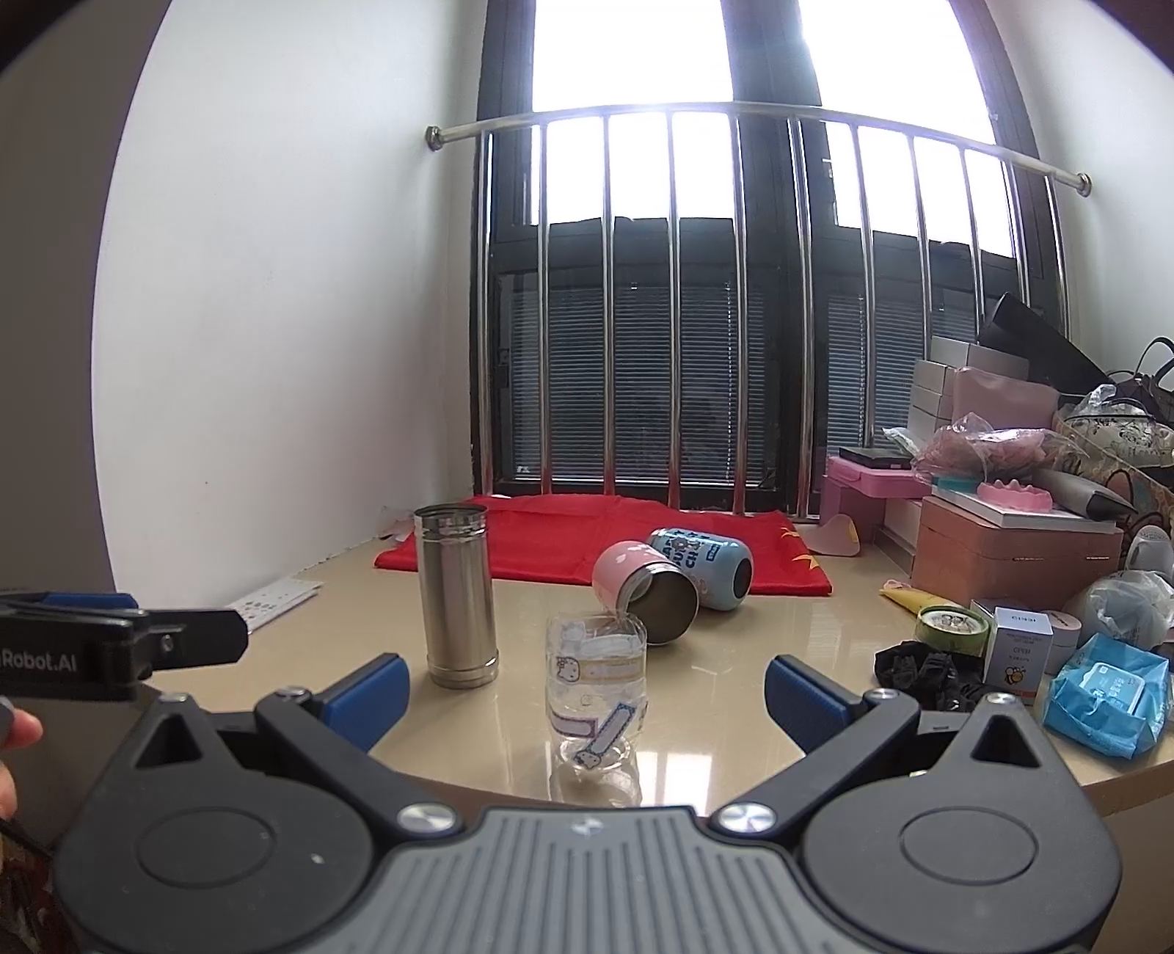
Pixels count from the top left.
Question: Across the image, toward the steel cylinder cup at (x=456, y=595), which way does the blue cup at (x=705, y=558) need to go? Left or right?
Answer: Left

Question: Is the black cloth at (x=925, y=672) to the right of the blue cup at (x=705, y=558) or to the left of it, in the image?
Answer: Right

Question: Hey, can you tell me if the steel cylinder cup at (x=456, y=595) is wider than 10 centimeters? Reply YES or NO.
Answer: NO

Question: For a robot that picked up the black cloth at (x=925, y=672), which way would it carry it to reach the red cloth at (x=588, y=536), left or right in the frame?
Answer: Left

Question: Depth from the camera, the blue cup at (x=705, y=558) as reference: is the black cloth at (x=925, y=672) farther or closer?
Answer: Closer

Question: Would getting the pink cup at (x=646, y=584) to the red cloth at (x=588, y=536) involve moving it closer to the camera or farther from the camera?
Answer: Farther

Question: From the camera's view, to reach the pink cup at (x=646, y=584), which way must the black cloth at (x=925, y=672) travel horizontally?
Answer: Left

